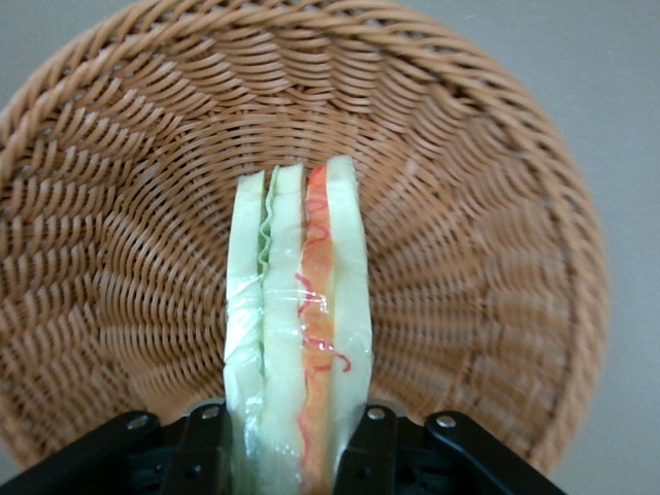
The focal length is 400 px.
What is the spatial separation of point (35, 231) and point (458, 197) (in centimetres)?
20.9

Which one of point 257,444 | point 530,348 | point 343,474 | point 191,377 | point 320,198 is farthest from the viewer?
point 191,377

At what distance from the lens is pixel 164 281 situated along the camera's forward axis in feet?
0.71

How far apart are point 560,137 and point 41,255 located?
0.24 meters

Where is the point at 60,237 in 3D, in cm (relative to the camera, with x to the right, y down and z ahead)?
(-13.9, -0.8, 20.3)

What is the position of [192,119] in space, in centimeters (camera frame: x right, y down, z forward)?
(-7.1, -6.8, 20.2)

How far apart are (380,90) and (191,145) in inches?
3.90

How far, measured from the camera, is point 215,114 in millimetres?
202

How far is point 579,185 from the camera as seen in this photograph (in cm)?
16.2

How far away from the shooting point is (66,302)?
21.6 cm

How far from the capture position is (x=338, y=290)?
136mm

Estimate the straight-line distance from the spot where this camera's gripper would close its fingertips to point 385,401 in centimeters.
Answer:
8.7

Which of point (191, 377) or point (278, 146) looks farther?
point (191, 377)

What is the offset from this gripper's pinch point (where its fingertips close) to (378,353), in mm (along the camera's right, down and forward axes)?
(38, 5, 64)

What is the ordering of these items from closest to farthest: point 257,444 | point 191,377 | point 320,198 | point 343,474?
point 343,474, point 257,444, point 320,198, point 191,377

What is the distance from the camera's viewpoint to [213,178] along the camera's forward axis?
0.21 m

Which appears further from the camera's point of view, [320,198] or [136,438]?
[320,198]

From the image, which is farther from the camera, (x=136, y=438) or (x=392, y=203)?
(x=392, y=203)

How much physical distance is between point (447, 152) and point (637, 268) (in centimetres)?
13.0

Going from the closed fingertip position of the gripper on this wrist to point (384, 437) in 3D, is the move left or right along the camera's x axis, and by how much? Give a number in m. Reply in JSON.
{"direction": "right", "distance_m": 0.026}

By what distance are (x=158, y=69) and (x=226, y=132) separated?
1.69 inches

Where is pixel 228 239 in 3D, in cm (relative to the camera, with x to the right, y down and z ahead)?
(-5.7, -0.7, 21.6)

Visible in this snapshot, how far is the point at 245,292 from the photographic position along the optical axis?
0.14m

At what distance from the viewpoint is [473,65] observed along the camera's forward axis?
154 mm

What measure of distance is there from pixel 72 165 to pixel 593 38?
262 mm

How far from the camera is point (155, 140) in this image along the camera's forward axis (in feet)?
0.67

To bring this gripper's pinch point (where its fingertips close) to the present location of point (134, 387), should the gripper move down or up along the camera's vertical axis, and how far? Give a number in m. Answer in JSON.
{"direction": "down", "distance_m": 0.027}
